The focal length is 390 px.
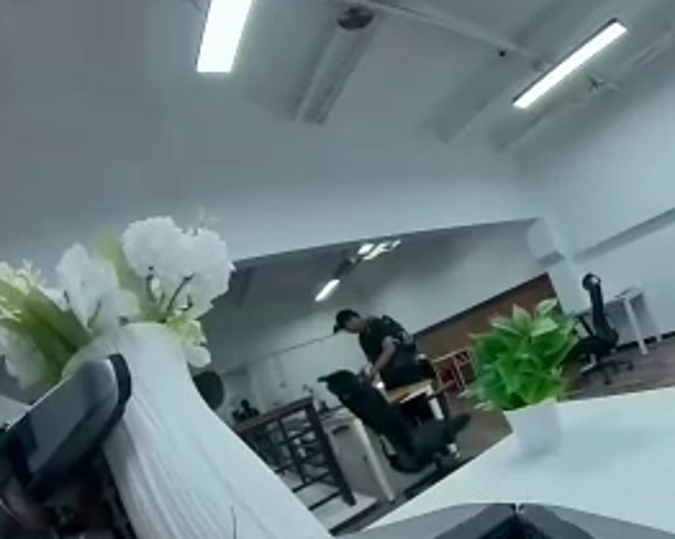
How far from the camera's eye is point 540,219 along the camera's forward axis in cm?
450.4

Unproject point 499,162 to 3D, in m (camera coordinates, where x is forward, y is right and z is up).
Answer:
(4.597, 1.922, 1.396)

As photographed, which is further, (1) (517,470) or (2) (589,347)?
(2) (589,347)

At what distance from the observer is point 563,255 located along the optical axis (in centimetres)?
429.0

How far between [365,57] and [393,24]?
40.3 cm

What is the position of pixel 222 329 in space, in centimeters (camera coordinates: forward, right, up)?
(554.7, -156.1, -77.1)

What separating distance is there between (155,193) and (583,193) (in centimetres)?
430.5

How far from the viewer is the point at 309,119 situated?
3.90 metres

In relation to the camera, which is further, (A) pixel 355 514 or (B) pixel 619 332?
(B) pixel 619 332

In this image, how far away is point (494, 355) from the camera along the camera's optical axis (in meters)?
0.61

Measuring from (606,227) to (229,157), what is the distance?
12.932 ft

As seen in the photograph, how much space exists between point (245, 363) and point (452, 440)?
3.68 m

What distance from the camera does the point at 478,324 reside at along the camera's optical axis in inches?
199.38

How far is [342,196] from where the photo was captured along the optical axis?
3.82m

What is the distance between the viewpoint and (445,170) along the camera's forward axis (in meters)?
4.28

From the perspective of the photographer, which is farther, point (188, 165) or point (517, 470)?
point (188, 165)

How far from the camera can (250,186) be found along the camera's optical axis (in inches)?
141.91
